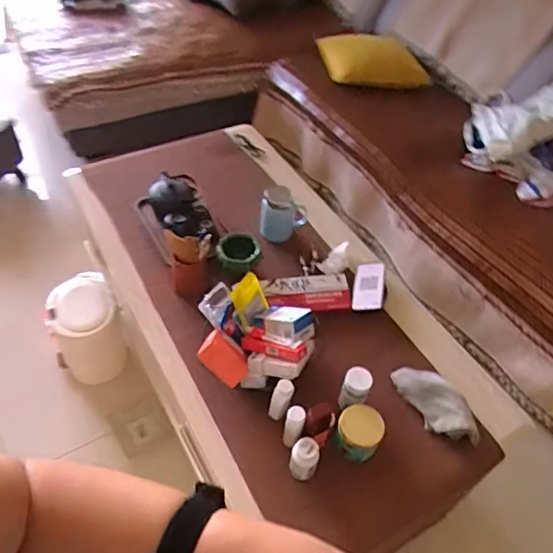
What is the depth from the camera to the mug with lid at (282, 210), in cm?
133.8
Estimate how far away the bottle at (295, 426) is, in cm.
94.8
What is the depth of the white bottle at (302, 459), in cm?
92.8
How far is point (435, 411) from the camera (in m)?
1.027
